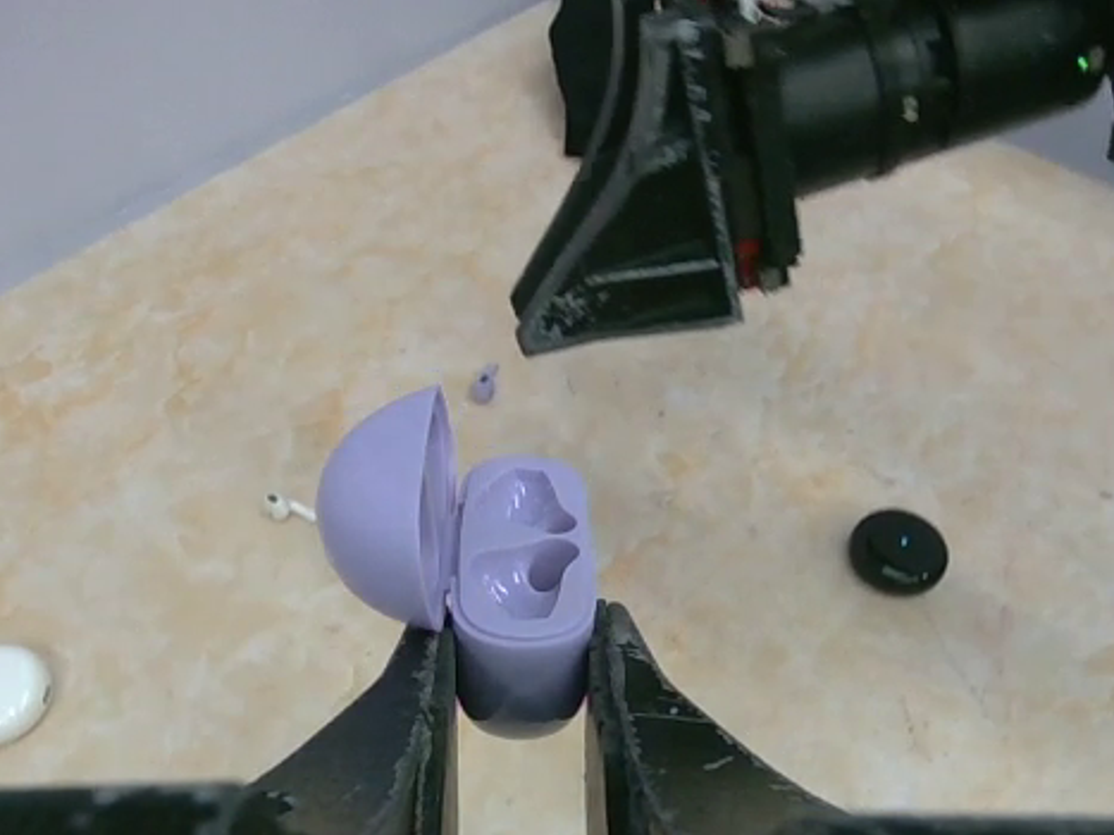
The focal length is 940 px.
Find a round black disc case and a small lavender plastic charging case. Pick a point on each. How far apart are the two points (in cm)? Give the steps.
Round black disc case: pixel (900, 554), depth ≈ 46.7 cm
Small lavender plastic charging case: pixel (497, 554), depth ≈ 13.5 cm
Gap across the image ≈ 19.3 cm
Depth gap = 46.7 - 13.5 = 33.2 cm
Distance = √(gap across the image² + depth gap²) = √(19.3² + 33.2²) = 38.4 cm
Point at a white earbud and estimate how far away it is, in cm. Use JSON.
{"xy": [280, 506], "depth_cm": 50.2}
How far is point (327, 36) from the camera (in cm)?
71.7
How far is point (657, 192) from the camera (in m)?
0.30
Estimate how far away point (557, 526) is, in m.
0.14
